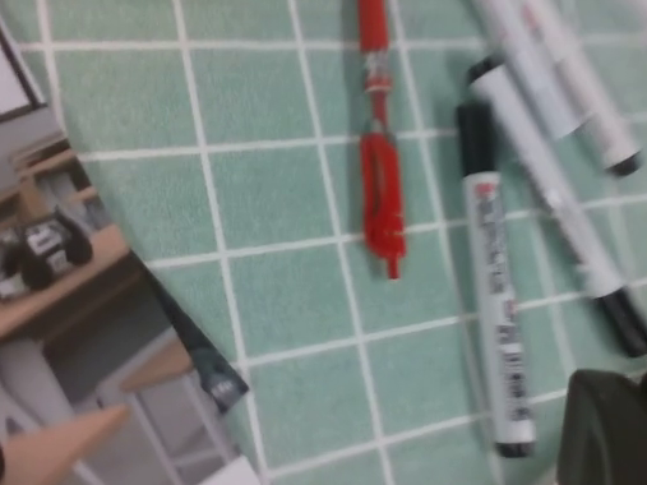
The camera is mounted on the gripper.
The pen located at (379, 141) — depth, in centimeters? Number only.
32.6

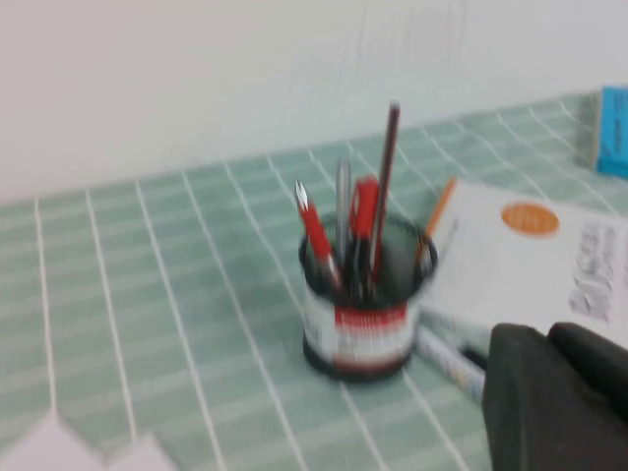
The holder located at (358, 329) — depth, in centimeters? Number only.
41.8

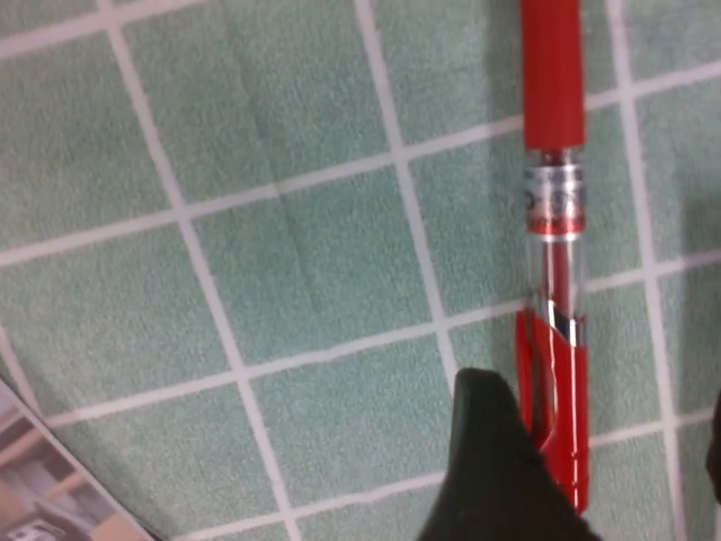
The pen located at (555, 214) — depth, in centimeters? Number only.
14.9

